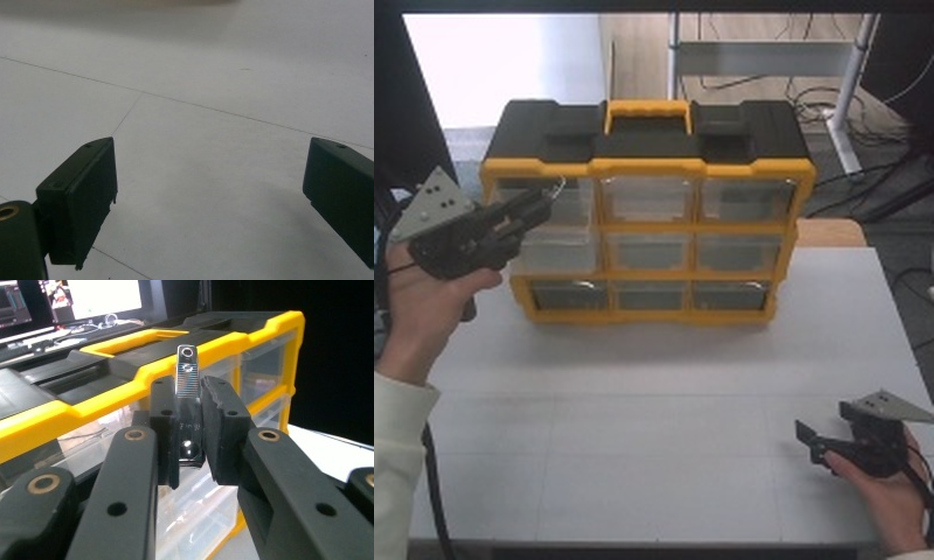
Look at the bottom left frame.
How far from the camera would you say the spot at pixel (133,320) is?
66.4 inches

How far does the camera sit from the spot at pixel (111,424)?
6.8 inches

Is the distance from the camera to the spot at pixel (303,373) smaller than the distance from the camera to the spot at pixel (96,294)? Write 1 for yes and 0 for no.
1

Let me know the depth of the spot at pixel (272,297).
41.6 inches

